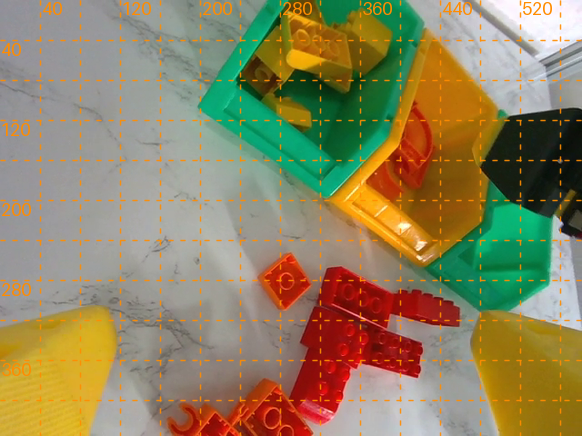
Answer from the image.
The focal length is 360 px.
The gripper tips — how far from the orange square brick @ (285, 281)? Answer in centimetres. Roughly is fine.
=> Roughly 18 centimetres.
